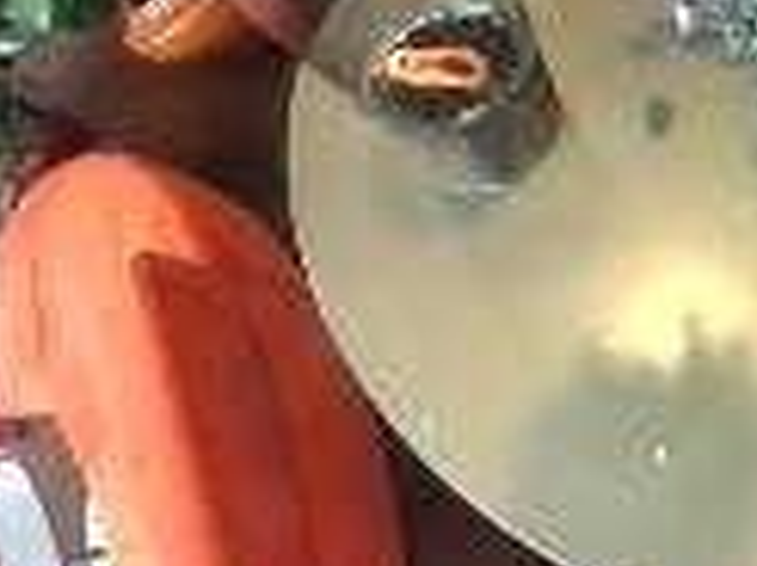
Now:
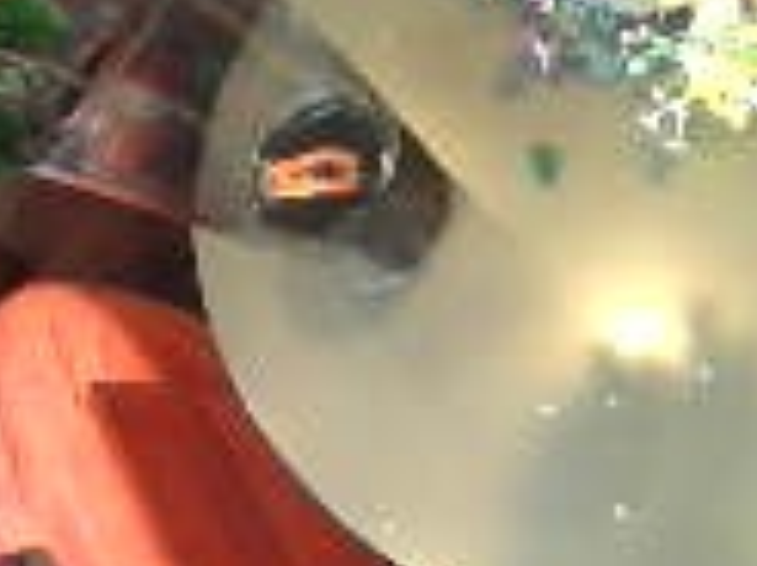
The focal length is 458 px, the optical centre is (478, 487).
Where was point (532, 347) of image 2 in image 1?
[610, 282]
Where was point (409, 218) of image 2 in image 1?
[519, 131]
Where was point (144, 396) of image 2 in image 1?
[189, 277]
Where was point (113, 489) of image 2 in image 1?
[141, 358]
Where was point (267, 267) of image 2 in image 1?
[368, 143]
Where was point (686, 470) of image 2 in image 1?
[730, 433]
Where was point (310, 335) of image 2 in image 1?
[390, 227]
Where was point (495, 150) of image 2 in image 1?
[614, 93]
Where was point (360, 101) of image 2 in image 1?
[509, 9]
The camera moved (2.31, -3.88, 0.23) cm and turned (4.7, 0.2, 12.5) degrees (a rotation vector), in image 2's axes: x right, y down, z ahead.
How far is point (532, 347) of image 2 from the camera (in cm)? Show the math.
In image 1: (610, 282)
Lens distortion: too large to triangulate
Depth by eye ≈ 30.6 cm
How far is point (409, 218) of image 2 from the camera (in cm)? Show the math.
In image 1: (519, 131)
Lens distortion: too large to triangulate
Depth by eye ≈ 27.3 cm
